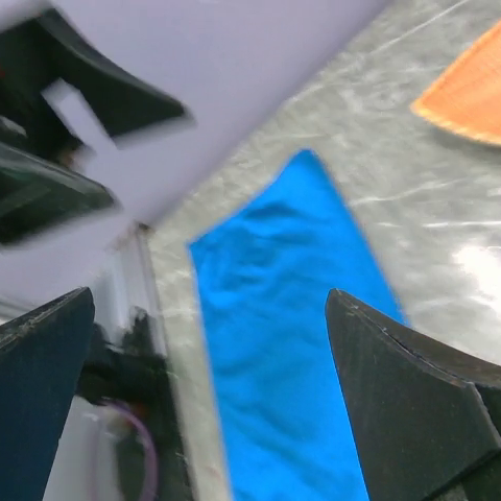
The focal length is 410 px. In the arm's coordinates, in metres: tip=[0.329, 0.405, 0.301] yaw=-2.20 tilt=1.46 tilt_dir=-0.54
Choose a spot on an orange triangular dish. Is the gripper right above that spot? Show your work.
Orange triangular dish: pixel (488, 98)
Going straight down, the gripper lands at: (439, 410)
Error right in the picture ≈ 0.122 m
Error up in the picture ≈ 0.269 m
Picture right, in the arm's axes = (cos(yaw), sin(yaw)) = (cos(-2.20), sin(-2.20)) = (-0.589, -0.808)
Picture up, in the arm's axes = (-sin(yaw), cos(yaw)) = (0.808, -0.589)
Move = error right × picture right + error up × picture up = 0.122 × (-0.589, -0.808) + 0.269 × (0.808, -0.589) = (0.145, -0.257) m
New position = tip + move = (0.329, 0.405) + (0.145, -0.257) = (0.474, 0.148) m
Length of the move = √(0.145² + (-0.257)²) = 0.295 m
Lined up (within 0.02 m)? 0.295 ≥ 0.02, so no
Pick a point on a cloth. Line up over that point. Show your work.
Cloth: pixel (268, 265)
Going straight down, the gripper lands at: (439, 410)
Error right in the picture ≈ -0.154 m
Error up in the picture ≈ 0.190 m
Picture right, in the arm's axes = (cos(yaw), sin(yaw)) = (cos(-2.20), sin(-2.20)) = (-0.589, -0.808)
Picture up, in the arm's axes = (-sin(yaw), cos(yaw)) = (0.808, -0.589)
Move = error right × picture right + error up × picture up = -0.154 × (-0.589, -0.808) + 0.190 × (0.808, -0.589) = (0.244, 0.013) m
New position = tip + move = (0.329, 0.405) + (0.244, 0.013) = (0.573, 0.418) m
Length of the move = √(0.244² + 0.013²) = 0.244 m
Lined up already (within 0.02 m)? 0.244 ≥ 0.02, so no
